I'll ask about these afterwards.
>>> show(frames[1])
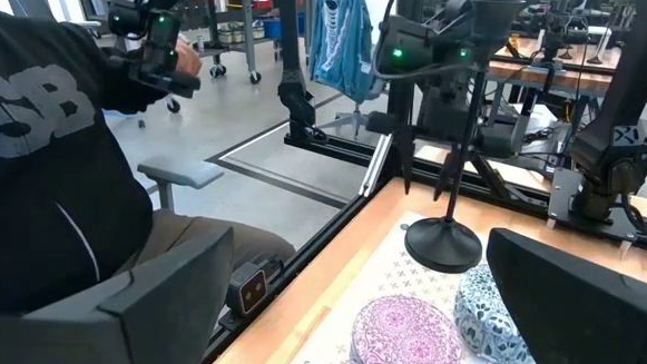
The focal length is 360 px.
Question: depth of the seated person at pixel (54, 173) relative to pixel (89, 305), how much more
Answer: 0.505 metres

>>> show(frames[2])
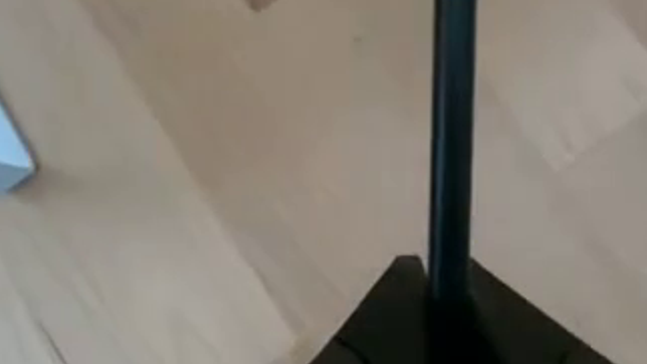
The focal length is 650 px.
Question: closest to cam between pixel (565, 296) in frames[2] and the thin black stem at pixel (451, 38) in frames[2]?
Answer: The thin black stem at pixel (451, 38) in frames[2]

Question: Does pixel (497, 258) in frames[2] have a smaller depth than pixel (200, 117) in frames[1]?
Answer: Yes

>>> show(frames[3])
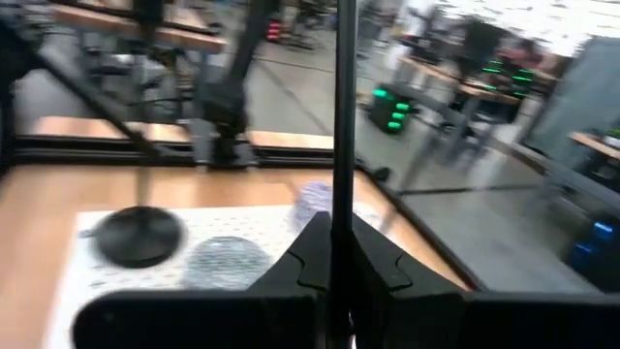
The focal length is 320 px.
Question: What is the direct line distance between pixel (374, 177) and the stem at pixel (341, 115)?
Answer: 0.725 metres

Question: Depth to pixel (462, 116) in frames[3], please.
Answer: 3.163 metres

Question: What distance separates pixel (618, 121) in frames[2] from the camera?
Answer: 0.194 metres

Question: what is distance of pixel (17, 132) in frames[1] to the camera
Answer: 0.511 metres

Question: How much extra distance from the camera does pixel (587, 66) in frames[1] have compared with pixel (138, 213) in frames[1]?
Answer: 0.800 metres

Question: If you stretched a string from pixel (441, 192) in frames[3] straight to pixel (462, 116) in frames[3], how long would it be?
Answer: 0.922 metres

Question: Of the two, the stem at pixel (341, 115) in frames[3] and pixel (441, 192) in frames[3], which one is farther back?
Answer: Pixel (441, 192) in frames[3]

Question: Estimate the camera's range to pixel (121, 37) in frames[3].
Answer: 1.503 metres

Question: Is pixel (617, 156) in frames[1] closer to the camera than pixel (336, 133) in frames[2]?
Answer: No

